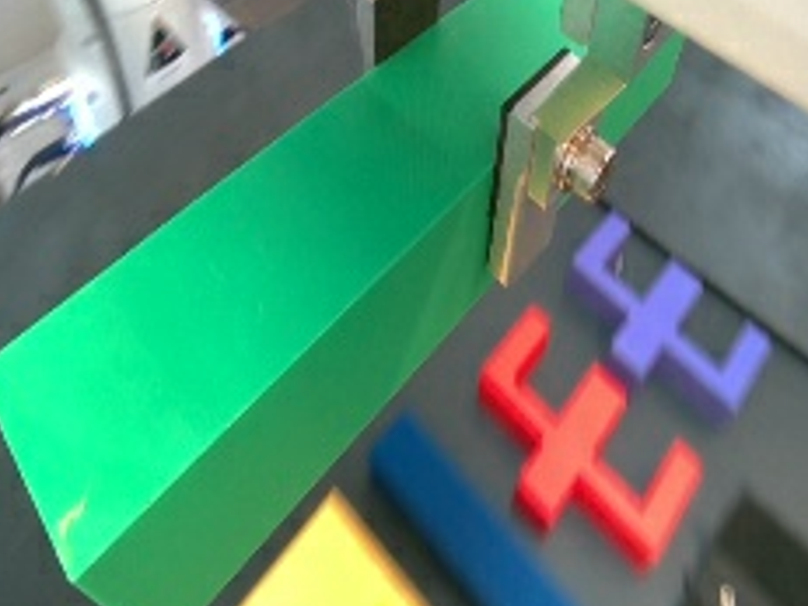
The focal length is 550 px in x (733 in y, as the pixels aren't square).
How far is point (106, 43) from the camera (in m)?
0.449
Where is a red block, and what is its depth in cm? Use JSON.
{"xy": [564, 464], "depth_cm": 39.5}
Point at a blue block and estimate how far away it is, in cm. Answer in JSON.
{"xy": [505, 583], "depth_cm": 34.9}
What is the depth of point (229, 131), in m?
0.397
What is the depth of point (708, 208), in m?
0.507
